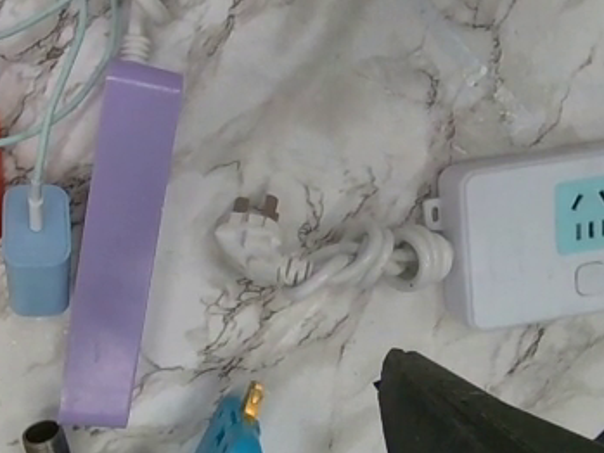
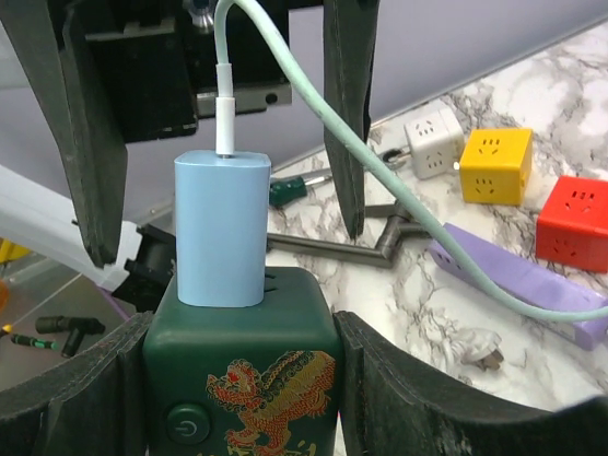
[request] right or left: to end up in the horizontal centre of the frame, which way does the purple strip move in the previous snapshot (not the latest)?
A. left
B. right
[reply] B.
